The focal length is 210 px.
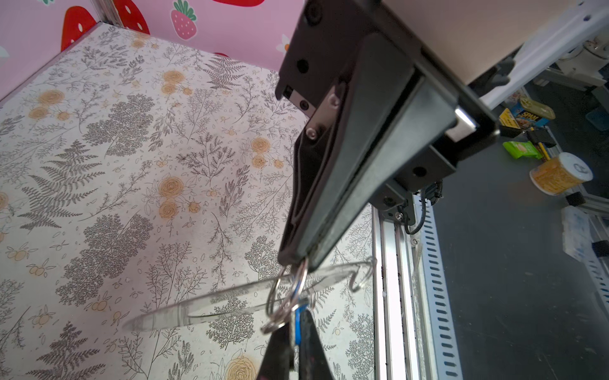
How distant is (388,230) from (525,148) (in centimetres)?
50.1

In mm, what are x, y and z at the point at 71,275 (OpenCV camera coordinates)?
(-305, 96, 289)

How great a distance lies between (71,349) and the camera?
256mm

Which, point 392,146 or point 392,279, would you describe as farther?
point 392,279

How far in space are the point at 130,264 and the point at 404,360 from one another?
424 mm

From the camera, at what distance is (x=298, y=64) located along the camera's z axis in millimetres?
109

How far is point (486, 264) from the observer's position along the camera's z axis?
40.6 cm

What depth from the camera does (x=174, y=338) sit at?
0.909 ft

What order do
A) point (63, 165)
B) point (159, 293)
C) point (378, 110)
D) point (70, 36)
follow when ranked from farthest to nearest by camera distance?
point (70, 36) → point (63, 165) → point (159, 293) → point (378, 110)

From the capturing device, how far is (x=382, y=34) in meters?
0.077

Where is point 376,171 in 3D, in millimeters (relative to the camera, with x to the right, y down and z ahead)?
(28, -9, 73)

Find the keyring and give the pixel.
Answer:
(165, 317)

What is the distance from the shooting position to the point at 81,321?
26.9 centimetres

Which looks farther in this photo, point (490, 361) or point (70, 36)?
point (70, 36)

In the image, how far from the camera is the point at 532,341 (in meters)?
0.354

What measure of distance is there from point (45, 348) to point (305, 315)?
0.365 m

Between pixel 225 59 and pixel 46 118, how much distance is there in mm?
377

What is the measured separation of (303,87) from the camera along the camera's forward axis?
119mm
